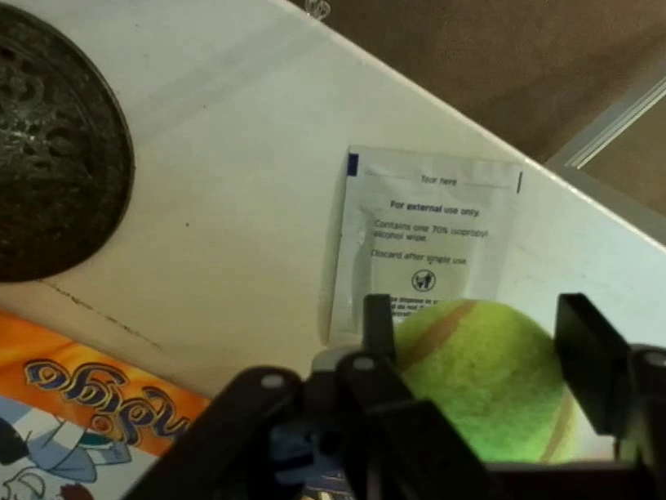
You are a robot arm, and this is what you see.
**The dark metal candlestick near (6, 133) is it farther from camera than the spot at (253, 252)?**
no

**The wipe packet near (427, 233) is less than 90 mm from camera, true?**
no

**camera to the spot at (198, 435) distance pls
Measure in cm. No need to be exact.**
~10 cm

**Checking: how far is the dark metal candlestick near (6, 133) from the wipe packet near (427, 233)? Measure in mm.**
~138 mm

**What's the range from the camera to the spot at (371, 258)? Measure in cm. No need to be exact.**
~22 cm

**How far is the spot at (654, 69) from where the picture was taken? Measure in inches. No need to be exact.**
~46 in

